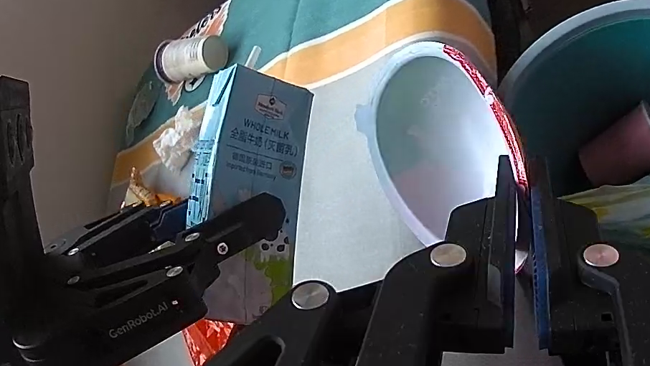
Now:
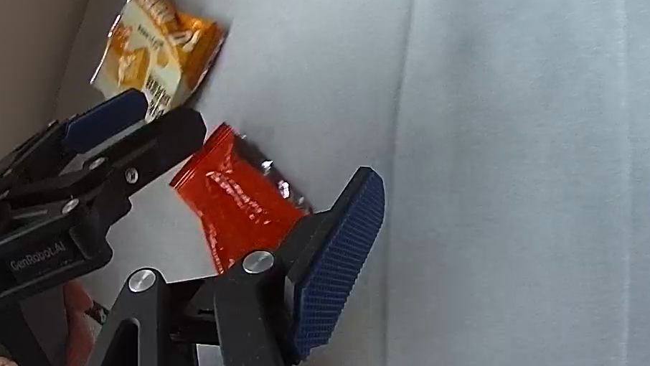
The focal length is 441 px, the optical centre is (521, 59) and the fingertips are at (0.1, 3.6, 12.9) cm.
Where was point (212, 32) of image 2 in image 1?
[182, 202]
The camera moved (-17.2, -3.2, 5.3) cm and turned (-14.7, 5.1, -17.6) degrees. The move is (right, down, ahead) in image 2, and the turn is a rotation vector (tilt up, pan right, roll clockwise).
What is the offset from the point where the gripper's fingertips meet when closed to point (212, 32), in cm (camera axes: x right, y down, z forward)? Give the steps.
Match in image 1: (182, 202)
Lens distortion: too large to triangulate
Estimated depth ≈ 25.1 cm
Right of the camera ≈ -21.5 cm
Down from the camera ≈ -1.8 cm
From the fingertips = (right, down, depth) − fingertips = (-21.5, -1.8, 25.1) − (0.1, 3.6, 12.9) = (-21.6, -5.4, 12.2) cm
Between the fingers? no
